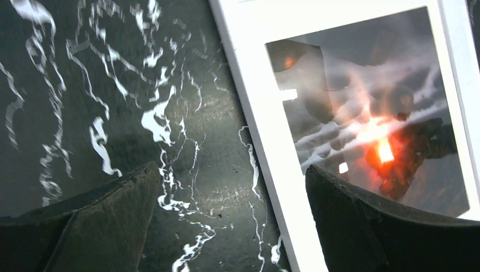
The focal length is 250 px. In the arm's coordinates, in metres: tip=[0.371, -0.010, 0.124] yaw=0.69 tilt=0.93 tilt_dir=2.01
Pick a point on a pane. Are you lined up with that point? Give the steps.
Pane: pixel (357, 70)
Going straight down, the gripper lands at: (201, 157)
Gap right in the picture ≈ 0.193 m
Gap up in the picture ≈ 0.103 m
Picture right, in the arm's axes = (cos(yaw), sin(yaw)) = (cos(0.69), sin(0.69)) = (0.771, 0.637)
Picture up, in the arm's axes = (-sin(yaw), cos(yaw)) = (-0.637, 0.771)
Move = gap right × picture right + gap up × picture up = 0.193 × (0.771, 0.637) + 0.103 × (-0.637, 0.771) = (0.083, 0.202) m
Target = tip + move = (0.371, -0.010) + (0.083, 0.202) = (0.454, 0.192) m
Distance to move = √(0.083² + 0.202²) = 0.218 m
Lined up (within 0.02 m)? 0.218 ≥ 0.02, so no
